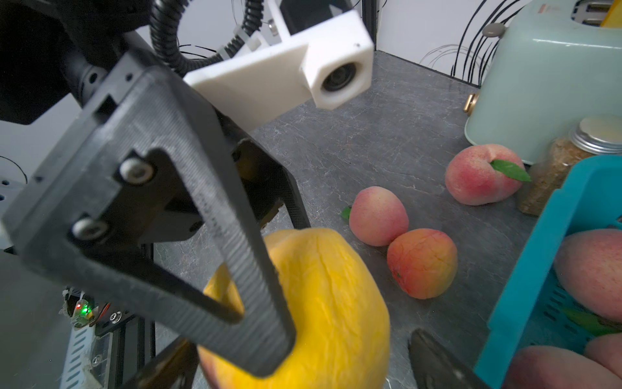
(1) What is the depth value of the spot at (467, 310)? Roughly is fine.
Solution: 0.24m
(2) What is the depth value of the spot at (355, 345)? Roughly is fine.
Solution: 0.07m
(3) What is the depth value of the spot at (317, 180)? Roughly is fine.
Solution: 0.40m
(4) What is the depth value of the spot at (316, 80)? Roughly is fine.
Solution: 0.10m
(5) What is the depth value of the spot at (510, 371)? Roughly is fine.
Solution: 0.17m
(6) What is the depth value of the spot at (203, 18)? Roughly is fine.
Solution: 0.49m
(7) what's the real distance the spot at (355, 345) to the spot at (467, 310)
Roughly is fine.
Solution: 0.25m
